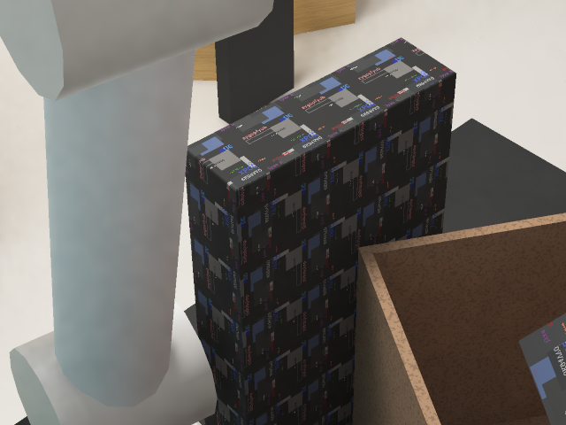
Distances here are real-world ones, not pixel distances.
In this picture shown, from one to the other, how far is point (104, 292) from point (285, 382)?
9.49 inches

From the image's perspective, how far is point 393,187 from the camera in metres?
0.993

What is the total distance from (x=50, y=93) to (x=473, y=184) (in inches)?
29.57

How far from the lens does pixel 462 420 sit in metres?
1.113

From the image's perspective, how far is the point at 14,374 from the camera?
1.012 m

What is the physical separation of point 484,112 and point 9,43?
1836 mm

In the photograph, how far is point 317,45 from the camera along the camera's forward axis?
2.616m

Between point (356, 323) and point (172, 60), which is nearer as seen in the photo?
point (172, 60)

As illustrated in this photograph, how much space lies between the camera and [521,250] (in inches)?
39.21

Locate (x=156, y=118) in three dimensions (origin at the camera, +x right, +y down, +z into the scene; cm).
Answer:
(-6.5, -4.9, 71.9)

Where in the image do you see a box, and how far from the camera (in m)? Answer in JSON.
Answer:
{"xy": [309, 227], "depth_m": 0.952}

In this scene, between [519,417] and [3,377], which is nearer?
[519,417]

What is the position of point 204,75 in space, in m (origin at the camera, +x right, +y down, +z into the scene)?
(-0.143, -0.249, 2.528)

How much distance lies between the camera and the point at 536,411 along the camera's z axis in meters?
1.128

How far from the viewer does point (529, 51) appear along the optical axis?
8.507 ft

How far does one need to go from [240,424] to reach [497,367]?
0.206 m

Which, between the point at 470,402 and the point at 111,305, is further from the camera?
the point at 470,402

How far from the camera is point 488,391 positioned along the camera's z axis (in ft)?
3.597
